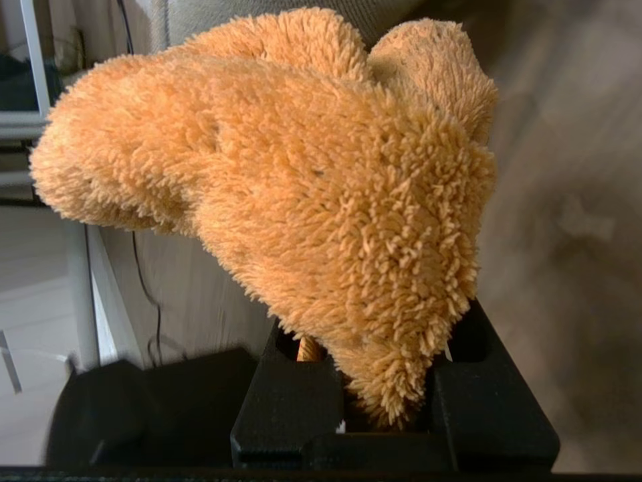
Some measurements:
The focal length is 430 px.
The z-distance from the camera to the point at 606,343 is 0.182 metres.
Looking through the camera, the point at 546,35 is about 0.180 metres away.
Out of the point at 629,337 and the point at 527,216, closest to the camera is the point at 629,337.
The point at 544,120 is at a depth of 0.187 metres.
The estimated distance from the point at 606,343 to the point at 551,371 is 0.032 metres.
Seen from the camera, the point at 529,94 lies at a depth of 0.190 metres.
